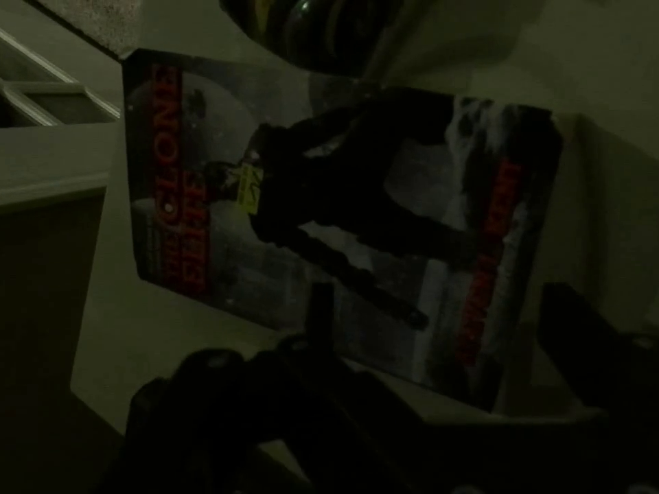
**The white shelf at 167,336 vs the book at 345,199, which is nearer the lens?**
the book

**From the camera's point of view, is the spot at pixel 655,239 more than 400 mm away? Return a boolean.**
false

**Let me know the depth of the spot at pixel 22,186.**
64 cm

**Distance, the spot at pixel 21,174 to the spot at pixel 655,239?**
71 cm

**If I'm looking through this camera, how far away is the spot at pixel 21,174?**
66 cm

